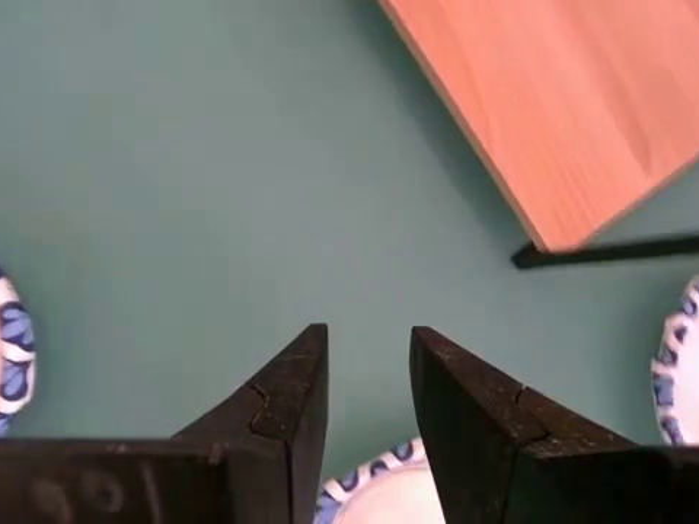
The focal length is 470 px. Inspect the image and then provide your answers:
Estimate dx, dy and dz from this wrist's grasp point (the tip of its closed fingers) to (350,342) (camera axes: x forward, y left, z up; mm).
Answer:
(207, 5, -34)

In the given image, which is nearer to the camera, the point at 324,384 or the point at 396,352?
the point at 324,384

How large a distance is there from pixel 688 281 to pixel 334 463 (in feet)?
0.975

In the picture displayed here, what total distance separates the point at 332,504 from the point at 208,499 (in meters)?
0.260

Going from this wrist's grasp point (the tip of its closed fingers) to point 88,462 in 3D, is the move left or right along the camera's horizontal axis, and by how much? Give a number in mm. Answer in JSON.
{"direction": "left", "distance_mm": 25}

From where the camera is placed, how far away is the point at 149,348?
290 millimetres

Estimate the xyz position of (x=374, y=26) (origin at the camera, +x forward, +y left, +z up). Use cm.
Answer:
(33.5, -1.8, 16.6)

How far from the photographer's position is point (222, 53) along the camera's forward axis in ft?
1.024

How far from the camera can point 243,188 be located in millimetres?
308

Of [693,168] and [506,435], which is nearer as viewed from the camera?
[506,435]

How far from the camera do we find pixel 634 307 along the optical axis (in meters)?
0.359

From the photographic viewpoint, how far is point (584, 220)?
0.301 metres

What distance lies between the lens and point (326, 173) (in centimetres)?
32.1

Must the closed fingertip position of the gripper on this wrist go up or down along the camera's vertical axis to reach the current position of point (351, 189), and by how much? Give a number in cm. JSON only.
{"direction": "up", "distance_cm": 6.8}

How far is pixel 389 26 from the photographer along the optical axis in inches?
13.30

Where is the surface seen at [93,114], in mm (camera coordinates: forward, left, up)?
(292, 162, 94)

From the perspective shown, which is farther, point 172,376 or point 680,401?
point 680,401

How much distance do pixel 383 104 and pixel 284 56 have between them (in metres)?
0.075

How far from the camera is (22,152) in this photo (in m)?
0.282

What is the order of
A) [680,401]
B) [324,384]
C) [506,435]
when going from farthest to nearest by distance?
1. [680,401]
2. [324,384]
3. [506,435]

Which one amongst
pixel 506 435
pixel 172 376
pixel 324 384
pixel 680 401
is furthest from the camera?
pixel 680 401

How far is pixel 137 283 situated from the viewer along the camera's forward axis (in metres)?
0.291

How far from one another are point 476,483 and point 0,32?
364 mm

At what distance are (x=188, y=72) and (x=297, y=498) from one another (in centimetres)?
30.5

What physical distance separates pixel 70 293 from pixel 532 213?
0.288 m

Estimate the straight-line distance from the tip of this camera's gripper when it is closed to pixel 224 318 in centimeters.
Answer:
21.0

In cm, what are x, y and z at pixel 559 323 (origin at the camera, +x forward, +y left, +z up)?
(34.7, -15.1, -4.5)
